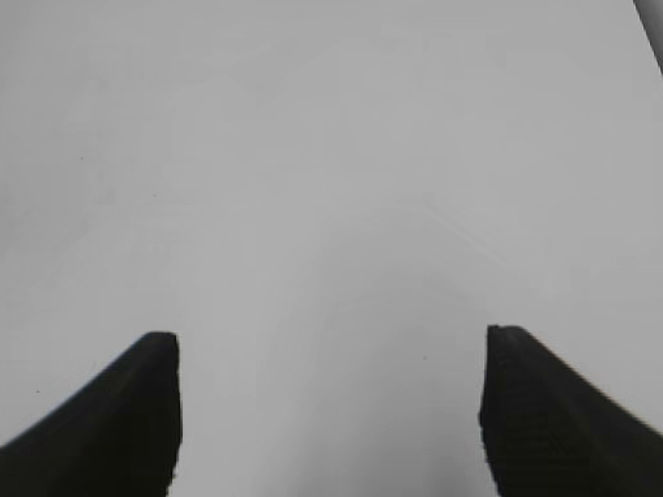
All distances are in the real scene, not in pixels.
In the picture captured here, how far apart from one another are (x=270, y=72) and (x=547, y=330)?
0.285 meters

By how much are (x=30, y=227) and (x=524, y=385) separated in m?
0.389

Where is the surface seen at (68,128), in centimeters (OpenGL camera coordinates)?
(-18.9, 8.6, -46.6)

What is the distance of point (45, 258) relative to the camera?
402 mm

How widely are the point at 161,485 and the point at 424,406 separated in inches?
10.15

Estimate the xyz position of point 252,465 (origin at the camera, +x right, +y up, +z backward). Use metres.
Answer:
(-0.040, -0.111, -0.331)

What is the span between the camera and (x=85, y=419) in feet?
0.284

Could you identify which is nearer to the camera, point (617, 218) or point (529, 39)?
point (617, 218)

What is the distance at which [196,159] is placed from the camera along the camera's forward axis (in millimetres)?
451

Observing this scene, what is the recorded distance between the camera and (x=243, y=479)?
32.6 cm

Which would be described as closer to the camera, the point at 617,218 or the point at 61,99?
the point at 617,218

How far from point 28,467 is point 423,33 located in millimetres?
512

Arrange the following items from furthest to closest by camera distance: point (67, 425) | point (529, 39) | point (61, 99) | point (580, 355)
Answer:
point (529, 39) → point (61, 99) → point (580, 355) → point (67, 425)

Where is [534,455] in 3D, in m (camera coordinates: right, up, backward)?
(0.030, -0.031, -0.096)

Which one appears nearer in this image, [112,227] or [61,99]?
[112,227]

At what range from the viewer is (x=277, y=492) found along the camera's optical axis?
323 millimetres

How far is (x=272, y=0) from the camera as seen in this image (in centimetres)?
55.6

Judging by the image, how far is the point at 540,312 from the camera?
382mm

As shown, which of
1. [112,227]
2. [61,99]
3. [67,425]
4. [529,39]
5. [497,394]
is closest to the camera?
[67,425]

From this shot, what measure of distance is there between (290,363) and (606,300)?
0.194 m

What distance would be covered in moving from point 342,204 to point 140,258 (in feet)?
0.440

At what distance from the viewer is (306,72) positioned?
50.3cm

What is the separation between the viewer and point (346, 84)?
1.629 feet
